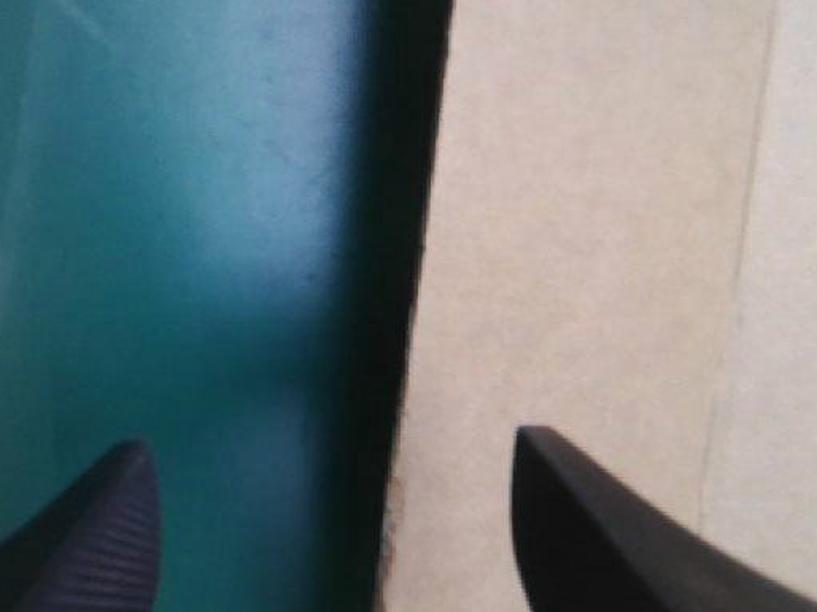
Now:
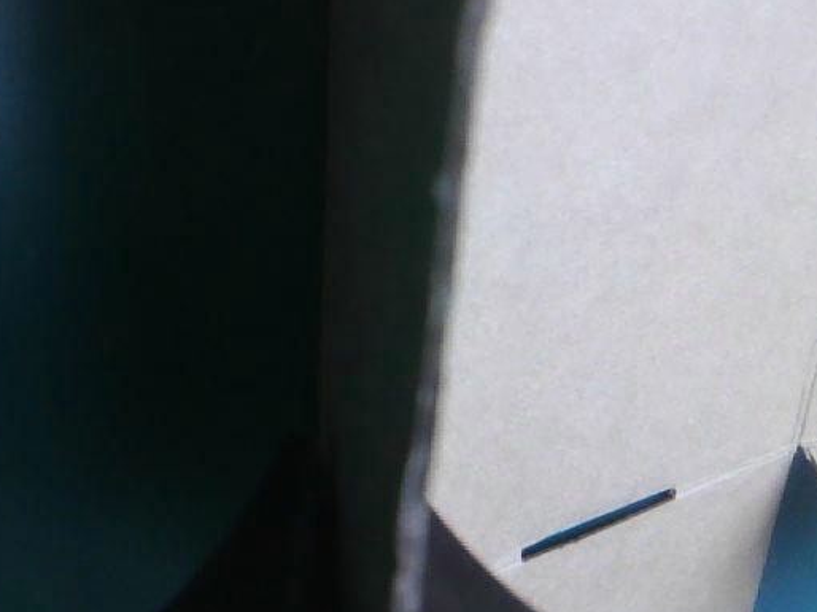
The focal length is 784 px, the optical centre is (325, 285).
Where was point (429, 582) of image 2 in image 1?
on the gripper
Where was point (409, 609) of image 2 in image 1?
on the gripper
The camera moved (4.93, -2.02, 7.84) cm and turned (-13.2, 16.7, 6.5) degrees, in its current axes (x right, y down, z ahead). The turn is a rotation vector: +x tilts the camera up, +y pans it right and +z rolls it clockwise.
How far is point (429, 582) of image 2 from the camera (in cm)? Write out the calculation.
Match in image 1: it moves with the camera, so can't triangulate
Depth ≈ 7.7 cm
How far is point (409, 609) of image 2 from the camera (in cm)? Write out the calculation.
Match in image 1: it moves with the camera, so can't triangulate
Depth ≈ 7.2 cm
